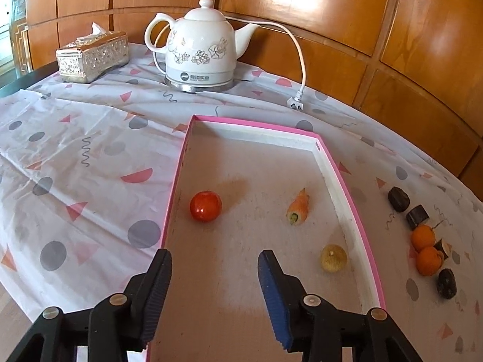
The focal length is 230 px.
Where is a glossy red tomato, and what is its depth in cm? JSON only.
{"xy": [205, 206], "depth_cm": 20.9}
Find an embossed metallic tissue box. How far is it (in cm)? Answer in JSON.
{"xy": [92, 58], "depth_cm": 43.0}
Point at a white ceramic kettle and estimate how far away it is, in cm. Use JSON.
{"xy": [202, 46], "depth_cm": 37.0}
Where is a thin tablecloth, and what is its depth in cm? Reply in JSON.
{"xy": [64, 164], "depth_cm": 26.0}
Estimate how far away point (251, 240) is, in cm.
21.4
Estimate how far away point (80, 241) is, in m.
0.19
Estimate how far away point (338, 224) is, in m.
0.24
